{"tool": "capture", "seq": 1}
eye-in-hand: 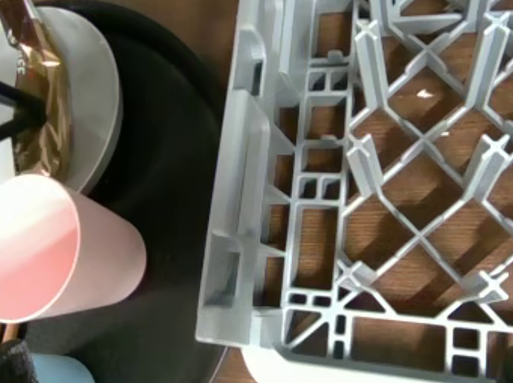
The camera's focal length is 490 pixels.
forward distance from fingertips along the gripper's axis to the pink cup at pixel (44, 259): 17cm.
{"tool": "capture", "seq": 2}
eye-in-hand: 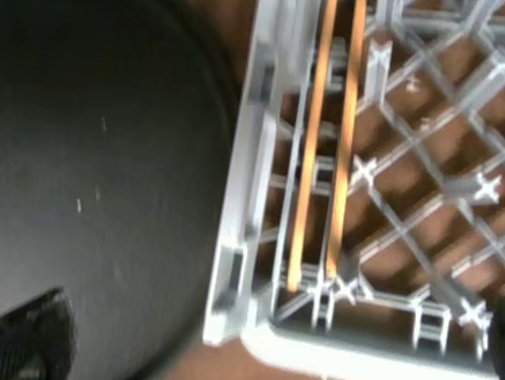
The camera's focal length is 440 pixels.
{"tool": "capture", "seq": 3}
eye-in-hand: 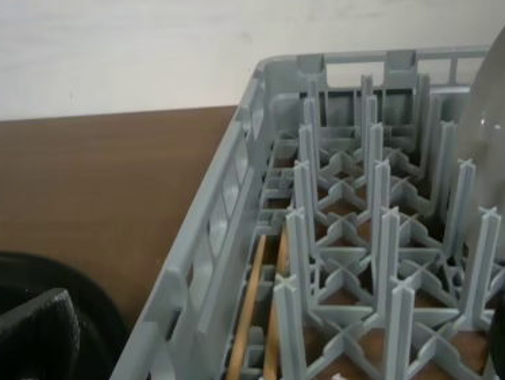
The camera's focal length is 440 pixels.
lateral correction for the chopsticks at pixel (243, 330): Left.
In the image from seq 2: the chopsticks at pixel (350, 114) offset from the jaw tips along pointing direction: 19cm.
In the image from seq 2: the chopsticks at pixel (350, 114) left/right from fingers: 4cm right.
